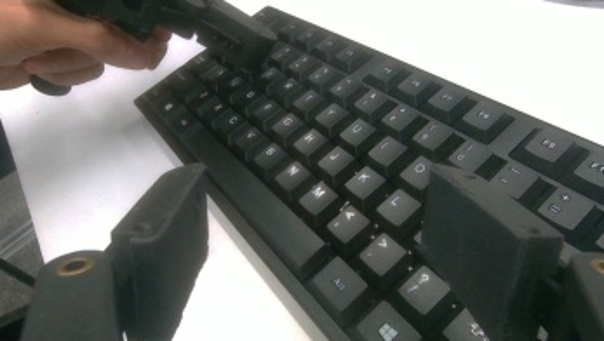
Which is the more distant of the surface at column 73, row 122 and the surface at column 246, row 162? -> the surface at column 73, row 122
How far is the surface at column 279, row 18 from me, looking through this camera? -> 27.6 cm, roughly.
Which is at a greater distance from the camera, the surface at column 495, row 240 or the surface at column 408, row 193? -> The surface at column 408, row 193 lies farther out.
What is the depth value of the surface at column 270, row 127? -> 20.8 cm, roughly.
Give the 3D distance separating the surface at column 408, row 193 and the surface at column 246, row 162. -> Around 8.5 cm.
